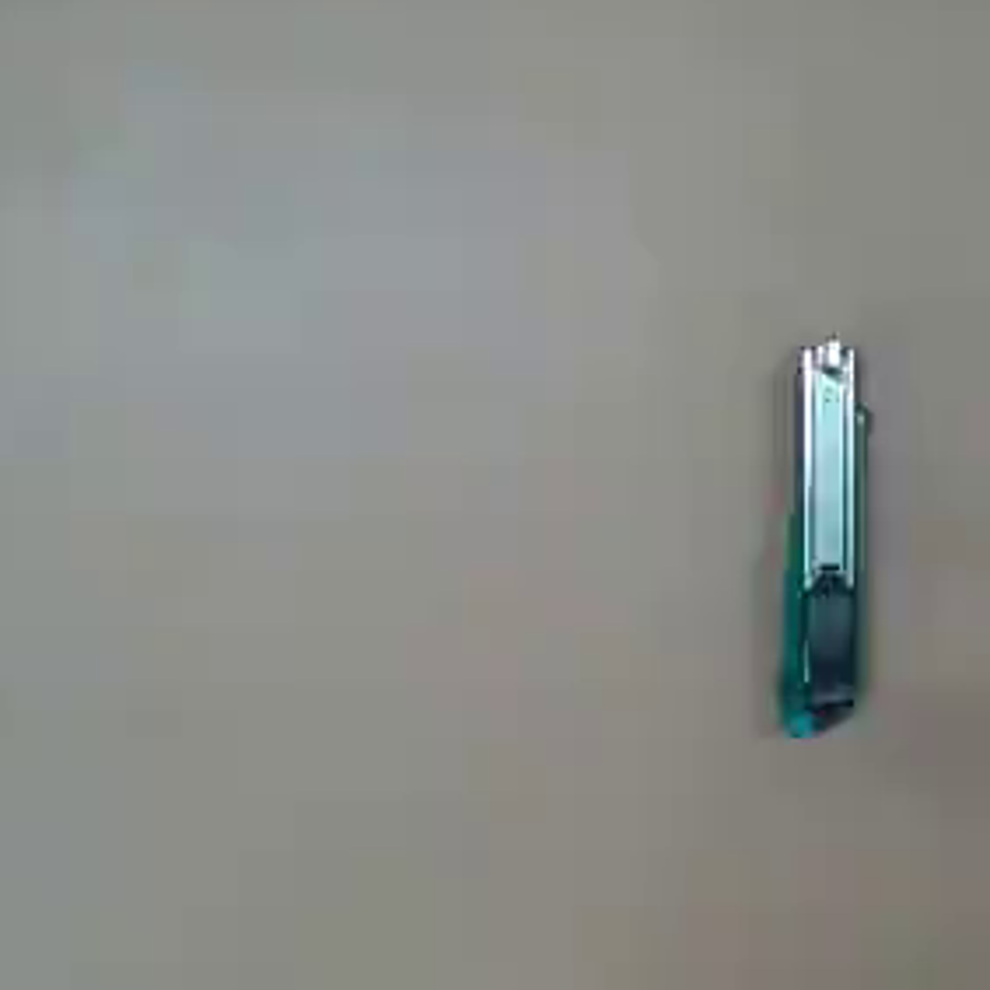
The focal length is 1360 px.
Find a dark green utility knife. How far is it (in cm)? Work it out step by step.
Pixel: (820, 627)
Opposite edges: (820, 730), (830, 341)
Size in the image = √((830 − 820)² + (730 − 341)²) = 389 px
Real size ≈ 16.8 cm
Depth = focal length × real size ÷ size in the image = 1360 × 16.8 ÷ 389 = 58.7 cm
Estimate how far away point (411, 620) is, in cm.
61.0
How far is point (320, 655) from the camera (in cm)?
61.4
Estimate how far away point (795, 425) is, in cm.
58.9
